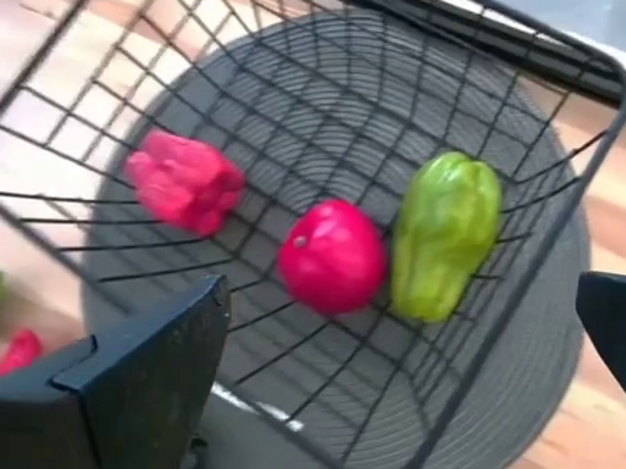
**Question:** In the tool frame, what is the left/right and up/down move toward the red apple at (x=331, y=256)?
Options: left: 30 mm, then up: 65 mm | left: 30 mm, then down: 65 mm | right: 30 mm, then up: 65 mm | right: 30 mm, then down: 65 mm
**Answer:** left: 30 mm, then down: 65 mm

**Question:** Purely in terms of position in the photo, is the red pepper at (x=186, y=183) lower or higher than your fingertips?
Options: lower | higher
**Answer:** higher

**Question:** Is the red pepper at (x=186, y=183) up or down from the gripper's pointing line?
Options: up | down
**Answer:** down

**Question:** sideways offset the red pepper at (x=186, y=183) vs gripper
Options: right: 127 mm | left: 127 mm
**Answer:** left: 127 mm

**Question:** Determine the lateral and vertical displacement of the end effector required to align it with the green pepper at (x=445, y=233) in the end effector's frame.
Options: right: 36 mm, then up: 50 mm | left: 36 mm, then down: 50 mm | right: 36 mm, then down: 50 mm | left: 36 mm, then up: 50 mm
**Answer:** right: 36 mm, then down: 50 mm

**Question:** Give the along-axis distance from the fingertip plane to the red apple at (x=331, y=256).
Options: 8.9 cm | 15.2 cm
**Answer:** 15.2 cm

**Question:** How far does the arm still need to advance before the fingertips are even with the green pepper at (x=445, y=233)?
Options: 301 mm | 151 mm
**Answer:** 151 mm

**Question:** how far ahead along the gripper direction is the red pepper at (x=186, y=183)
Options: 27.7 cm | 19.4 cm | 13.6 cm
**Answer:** 19.4 cm

